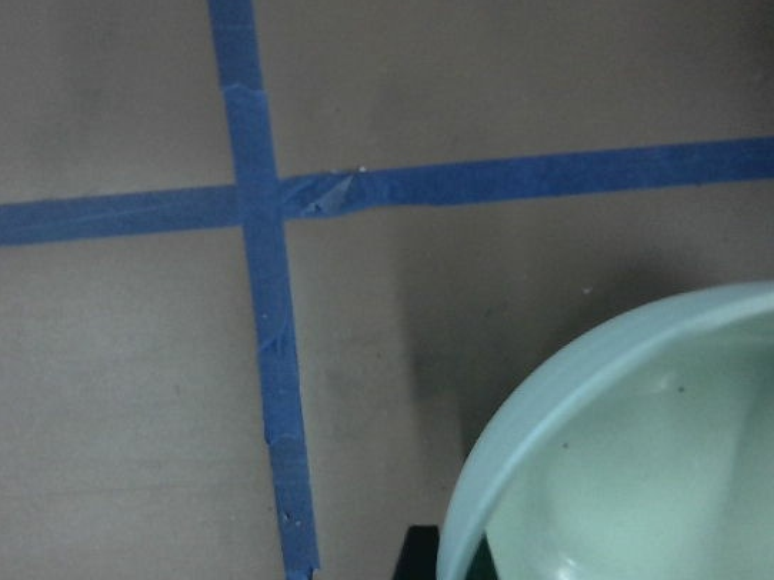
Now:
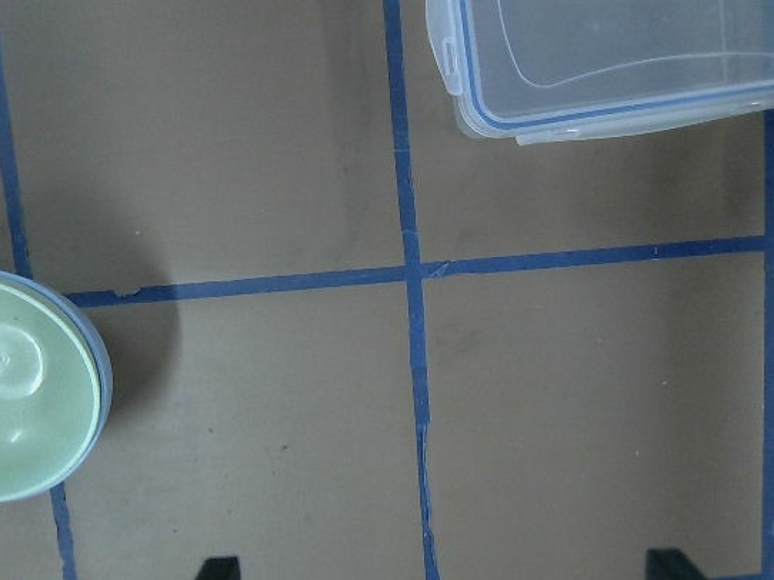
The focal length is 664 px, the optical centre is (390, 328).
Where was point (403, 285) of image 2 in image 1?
[238, 232]
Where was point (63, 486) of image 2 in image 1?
out of view
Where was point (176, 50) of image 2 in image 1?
out of view
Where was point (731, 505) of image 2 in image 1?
out of view
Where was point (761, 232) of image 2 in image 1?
out of view
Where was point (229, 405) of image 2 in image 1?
out of view
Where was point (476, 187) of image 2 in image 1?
out of view
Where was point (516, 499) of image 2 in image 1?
out of view
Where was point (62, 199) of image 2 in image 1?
out of view
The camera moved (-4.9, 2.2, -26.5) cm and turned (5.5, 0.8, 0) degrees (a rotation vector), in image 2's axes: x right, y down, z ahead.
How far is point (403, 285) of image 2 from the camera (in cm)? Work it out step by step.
In image 1: (238, 232)
Lens distortion: small
With the camera's turn undone = (238, 232) rotated by (-5.5, -0.8, 0) degrees = (230, 296)
Shift in x = 230 - 403 = -173 px
Pixels from centre = 230 - 390 = -160 px
Depth = (focal length * move right - pixels from centre * move ahead) / shift = (664 * (-4.9) - (-160) * (-26.5)) / (-173) = (-3253.6 - 4240) / (-173) = -7493.6 / (-173) = 43.3 cm
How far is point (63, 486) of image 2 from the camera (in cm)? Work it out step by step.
In image 1: out of view, so can't triangulate
Depth by eye ≈ 44.6 cm
